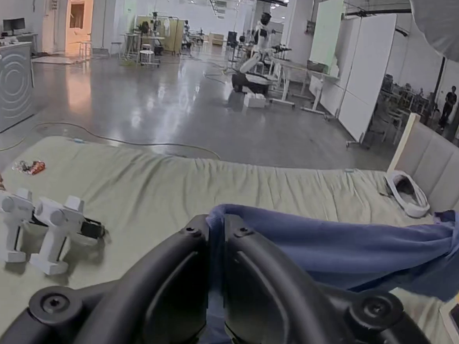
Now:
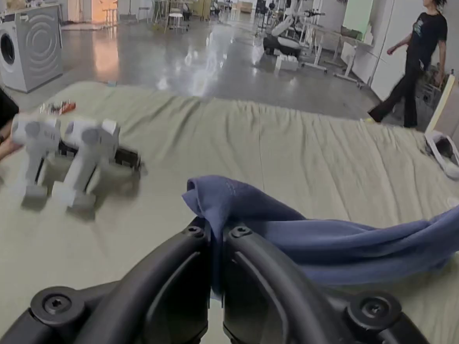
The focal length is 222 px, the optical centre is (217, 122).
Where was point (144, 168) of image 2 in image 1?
[108, 237]
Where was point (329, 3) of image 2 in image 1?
[296, 36]
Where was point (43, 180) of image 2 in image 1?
[21, 245]
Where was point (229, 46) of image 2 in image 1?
[201, 79]
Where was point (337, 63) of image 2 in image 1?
[305, 96]
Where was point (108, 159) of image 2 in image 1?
[75, 232]
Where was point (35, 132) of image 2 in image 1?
[10, 207]
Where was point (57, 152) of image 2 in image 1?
[31, 221]
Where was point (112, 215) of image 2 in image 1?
[82, 278]
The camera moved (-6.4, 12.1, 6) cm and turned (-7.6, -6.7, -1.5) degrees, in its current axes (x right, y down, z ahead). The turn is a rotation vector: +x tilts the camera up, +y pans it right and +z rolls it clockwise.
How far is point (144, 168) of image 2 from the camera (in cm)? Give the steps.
Match in image 1: (108, 237)
Lens distortion: too large to triangulate
Depth ≈ 53.5 cm
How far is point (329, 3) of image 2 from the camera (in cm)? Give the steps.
Match in image 1: (296, 36)
Lens distortion: too large to triangulate
Depth ≈ 446.4 cm
